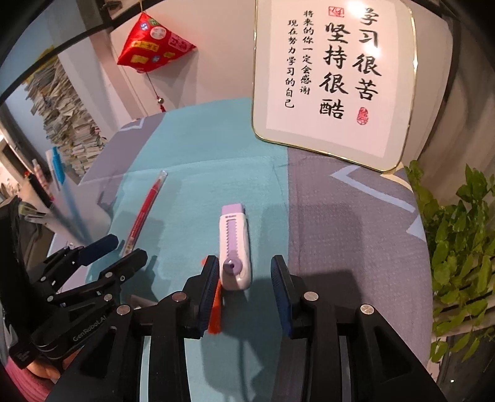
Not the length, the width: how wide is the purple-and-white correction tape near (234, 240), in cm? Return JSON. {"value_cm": 2.4}
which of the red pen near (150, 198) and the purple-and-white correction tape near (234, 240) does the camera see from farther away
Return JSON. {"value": "red pen"}
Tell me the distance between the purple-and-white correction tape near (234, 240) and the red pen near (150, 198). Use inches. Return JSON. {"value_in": 5.1}
